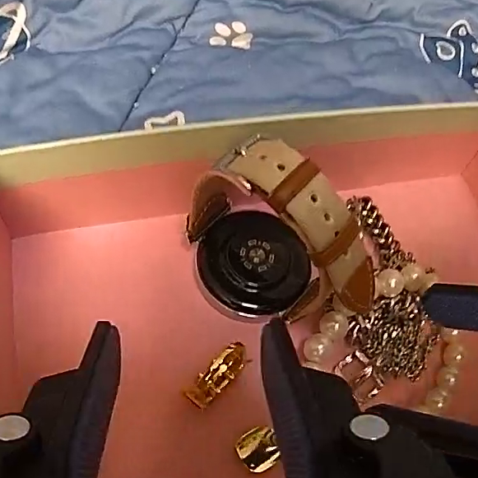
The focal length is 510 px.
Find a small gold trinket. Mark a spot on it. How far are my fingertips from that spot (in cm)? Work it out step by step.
Where the fingertips would meet: pixel (192, 334), depth ~ 13.1 cm
Small gold trinket: pixel (224, 367), depth ~ 15.2 cm
Forward = object depth - fingertip depth = 15.2 - 13.1 = 2.1 cm
Right of the fingertips ~ 1.0 cm
Down from the fingertips ~ 1.7 cm
Total distance = sqrt(forward**2 + right**2 + down**2) = sqrt(2.1**2 + 1.0**2 + 1.7**2) = 2.9 cm
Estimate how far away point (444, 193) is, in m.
0.201
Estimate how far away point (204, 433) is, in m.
0.146
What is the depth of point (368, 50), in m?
0.243
